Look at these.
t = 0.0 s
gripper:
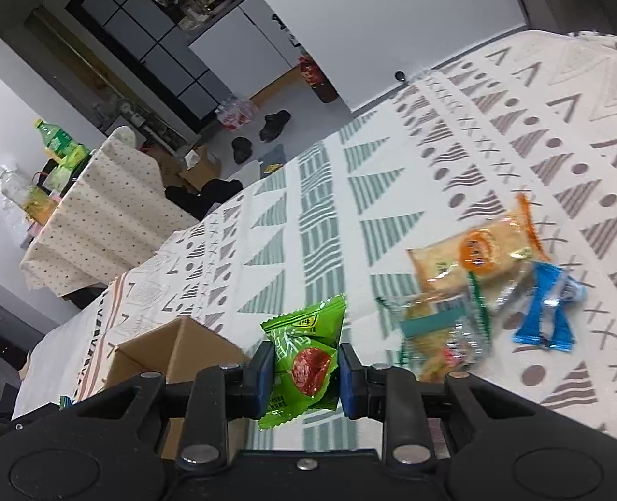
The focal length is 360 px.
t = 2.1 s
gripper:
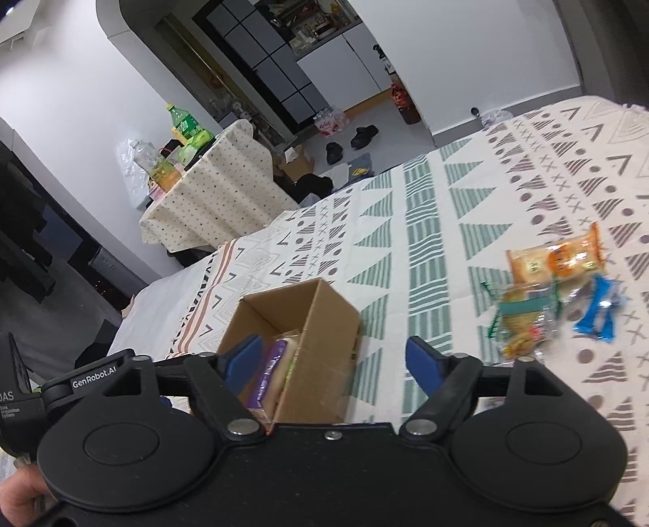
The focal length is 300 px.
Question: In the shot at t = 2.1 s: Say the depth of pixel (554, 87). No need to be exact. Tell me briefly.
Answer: 39 inches from the camera.

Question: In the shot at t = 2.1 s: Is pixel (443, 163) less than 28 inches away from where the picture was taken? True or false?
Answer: true

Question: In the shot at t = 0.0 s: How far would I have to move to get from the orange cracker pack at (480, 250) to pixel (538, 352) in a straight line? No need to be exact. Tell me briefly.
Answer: Roughly 3 inches.

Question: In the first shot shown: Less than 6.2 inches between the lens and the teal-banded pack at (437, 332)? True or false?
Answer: false

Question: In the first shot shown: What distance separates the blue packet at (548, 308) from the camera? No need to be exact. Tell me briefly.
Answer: Roughly 8 inches.

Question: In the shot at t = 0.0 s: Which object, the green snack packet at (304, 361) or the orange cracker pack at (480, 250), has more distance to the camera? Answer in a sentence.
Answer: I think the orange cracker pack.

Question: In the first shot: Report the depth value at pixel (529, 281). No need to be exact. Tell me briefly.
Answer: 9 inches.

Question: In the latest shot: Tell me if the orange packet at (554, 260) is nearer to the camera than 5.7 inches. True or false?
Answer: false

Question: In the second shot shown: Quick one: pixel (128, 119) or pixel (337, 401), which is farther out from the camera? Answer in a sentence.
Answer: Pixel (128, 119) is the farther one.

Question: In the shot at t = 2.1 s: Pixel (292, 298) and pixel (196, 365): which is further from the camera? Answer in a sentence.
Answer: Pixel (292, 298) is more distant.

